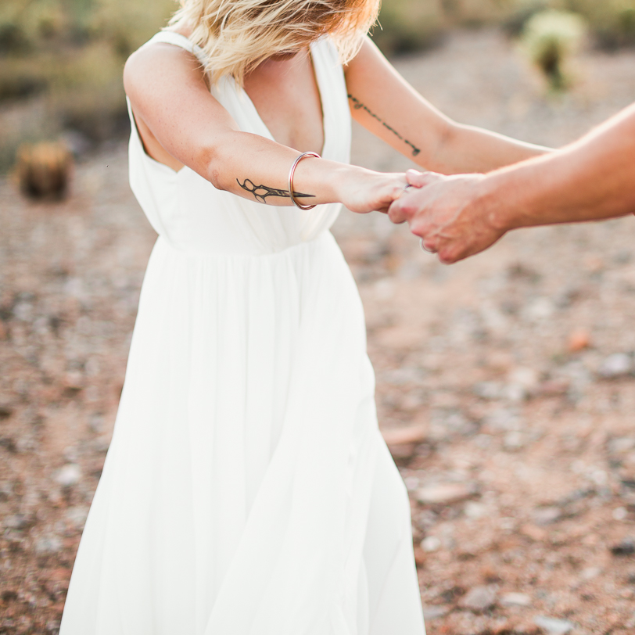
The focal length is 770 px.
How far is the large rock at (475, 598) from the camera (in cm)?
296.5
